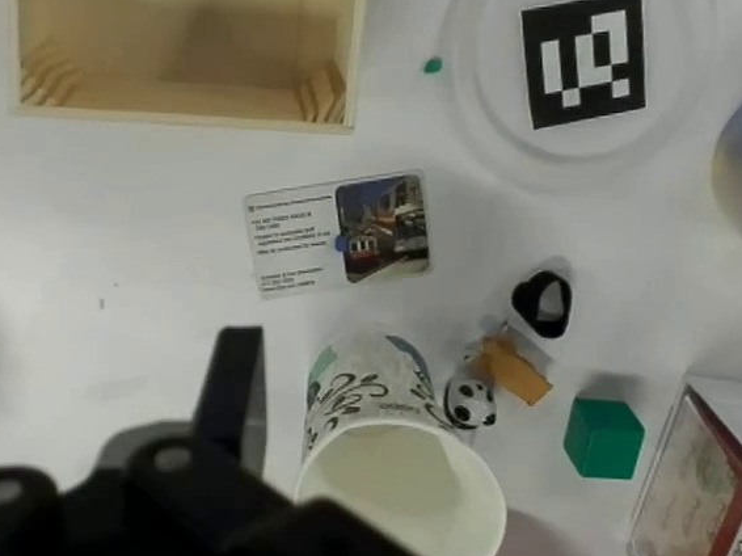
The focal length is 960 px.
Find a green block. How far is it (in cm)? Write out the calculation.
Location: (605, 426)
Endpoints: (599, 478), (608, 399)
Apparent span = √((608 − 599)² + (478 − 399)²) = 80 px
Physical span ≈ 4.0 cm
Depth = focal length × physical span / apparent span = 960 × 4.0 / 80 = 48.0 cm
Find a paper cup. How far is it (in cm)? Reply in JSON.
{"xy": [395, 466], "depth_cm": 47.9}
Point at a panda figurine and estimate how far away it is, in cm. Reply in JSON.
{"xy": [471, 397], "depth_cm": 48.5}
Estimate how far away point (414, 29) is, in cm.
42.9
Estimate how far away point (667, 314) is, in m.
0.50
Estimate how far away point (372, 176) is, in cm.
45.3
